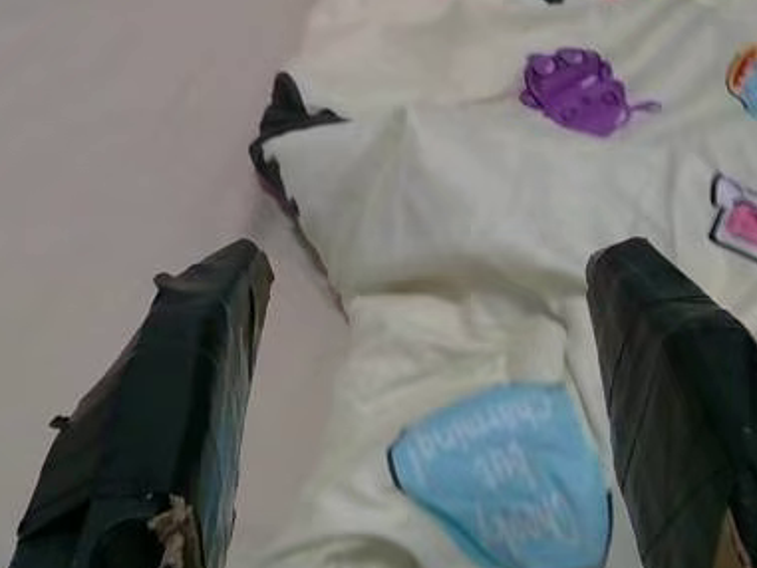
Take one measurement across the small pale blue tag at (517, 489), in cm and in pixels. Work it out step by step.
True size ≈ 6.5 cm
Opposite edges: (442, 522), (596, 455)
Size in pixels = √((596 - 442)² + (522 - 455)²) = 168 px
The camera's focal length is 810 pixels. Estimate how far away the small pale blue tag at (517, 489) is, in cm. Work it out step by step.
Depth = focal length × true size / size in pixels = 810 × 6.5 / 168 = 31.3 cm
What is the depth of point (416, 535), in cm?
30.3
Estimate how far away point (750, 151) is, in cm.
58.6
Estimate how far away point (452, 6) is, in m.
0.703
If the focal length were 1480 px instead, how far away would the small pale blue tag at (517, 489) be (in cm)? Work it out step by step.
Depth = focal length × true size / size in pixels = 1480 × 6.5 / 168 = 57.3 cm
